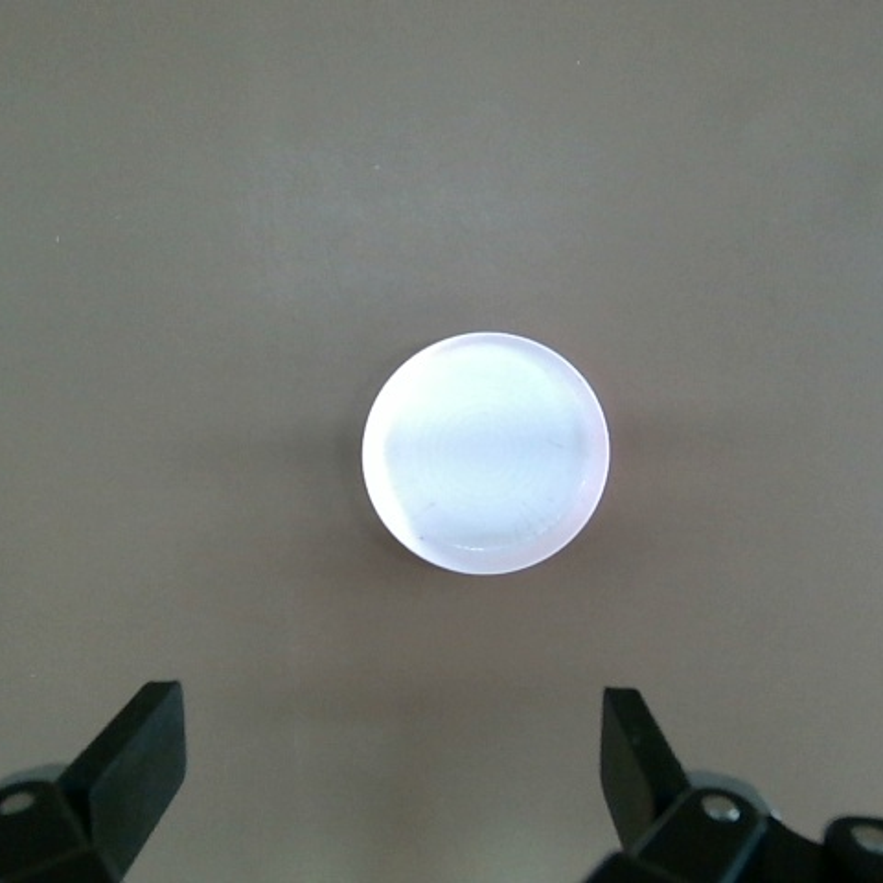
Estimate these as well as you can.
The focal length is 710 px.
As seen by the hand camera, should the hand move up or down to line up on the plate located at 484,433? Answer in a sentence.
Going by the hand-eye camera, the hand must shift toward the plate located at 484,433 up.
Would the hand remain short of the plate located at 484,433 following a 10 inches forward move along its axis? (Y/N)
Y.
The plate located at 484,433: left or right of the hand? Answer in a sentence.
In the photo, the plate located at 484,433 is found to the right of the gripper.
